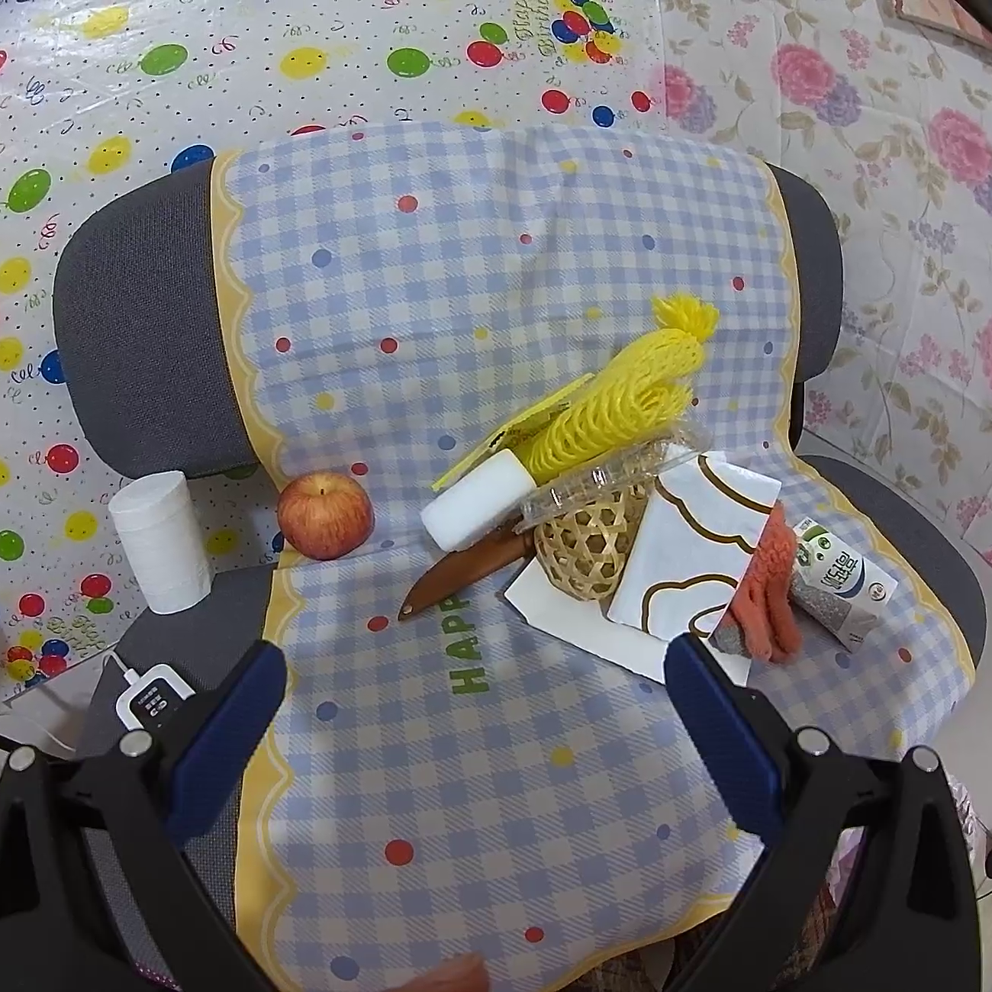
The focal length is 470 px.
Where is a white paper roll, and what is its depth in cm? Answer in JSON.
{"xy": [151, 511], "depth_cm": 30.1}
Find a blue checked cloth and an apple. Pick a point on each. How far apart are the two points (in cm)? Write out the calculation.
Blue checked cloth: at (541, 787), depth: about 22.4 cm
Apple: at (324, 511), depth: about 36.9 cm
Gap in the image plane: about 21.9 cm
Depth gap = 36.9 - 22.4 = 14.5 cm
Distance = sqrt(gap in the image plane^2 + depth gap^2) = sqrt(21.9^2 + 14.5^2) = 26.3 cm
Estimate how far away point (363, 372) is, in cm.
35.0
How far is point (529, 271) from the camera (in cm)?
33.8
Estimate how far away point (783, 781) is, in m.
0.06
